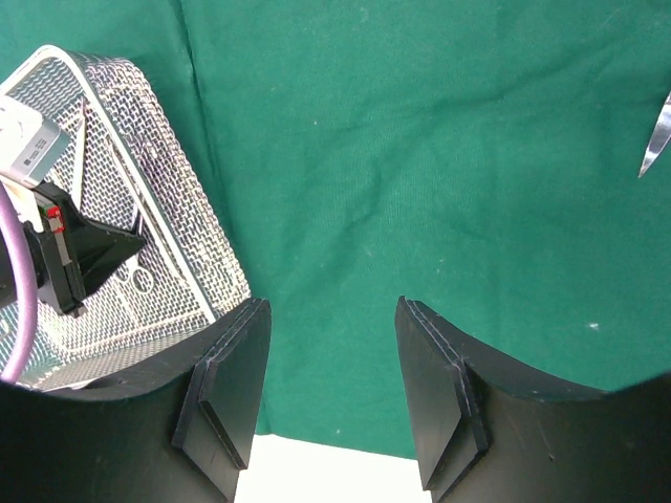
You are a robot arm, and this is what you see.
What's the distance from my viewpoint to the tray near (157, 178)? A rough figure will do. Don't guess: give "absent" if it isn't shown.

300 mm

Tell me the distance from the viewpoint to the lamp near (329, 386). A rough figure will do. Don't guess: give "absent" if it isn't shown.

absent

